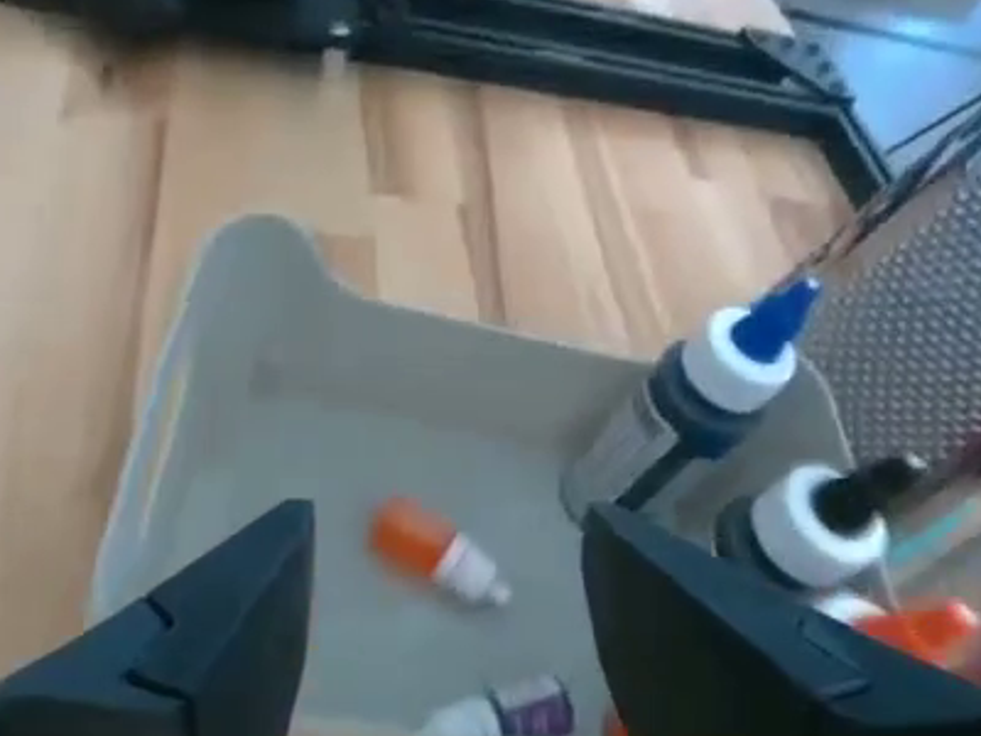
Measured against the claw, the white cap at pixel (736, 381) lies right.
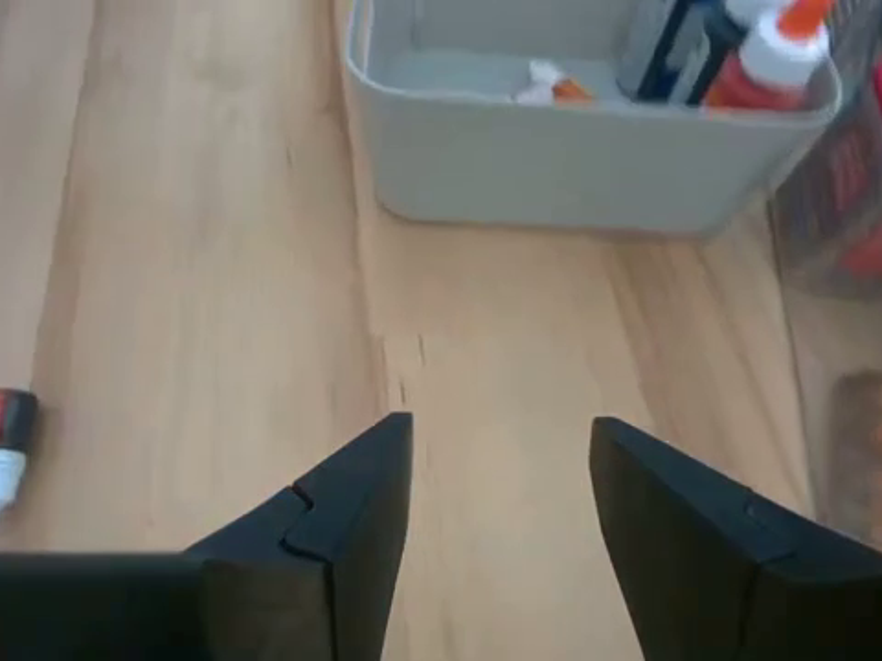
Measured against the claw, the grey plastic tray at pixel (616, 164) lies right.
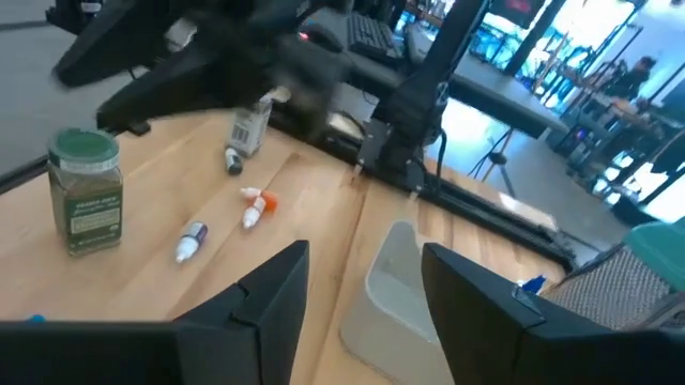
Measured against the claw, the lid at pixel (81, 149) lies left.
